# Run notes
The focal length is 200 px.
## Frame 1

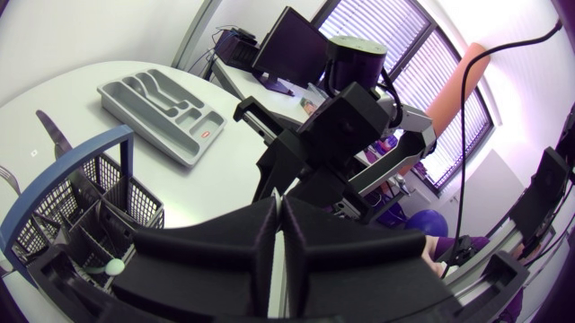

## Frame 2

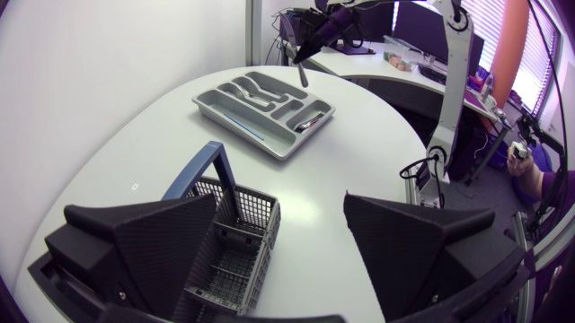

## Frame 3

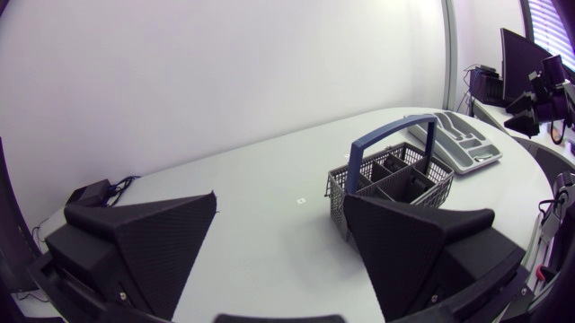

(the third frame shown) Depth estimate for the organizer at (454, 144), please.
The depth is 482 mm.

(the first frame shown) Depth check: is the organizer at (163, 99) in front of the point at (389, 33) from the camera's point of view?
yes

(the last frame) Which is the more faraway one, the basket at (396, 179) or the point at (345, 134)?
The point at (345, 134), by depth.

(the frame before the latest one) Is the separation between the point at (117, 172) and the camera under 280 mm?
no

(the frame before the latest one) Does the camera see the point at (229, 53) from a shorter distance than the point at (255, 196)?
no

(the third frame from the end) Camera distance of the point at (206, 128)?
Close to 622 mm.

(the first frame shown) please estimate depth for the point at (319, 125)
The camera is 168 mm from the point at (319, 125).

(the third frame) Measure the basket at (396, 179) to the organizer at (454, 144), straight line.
It comes to 385 mm.

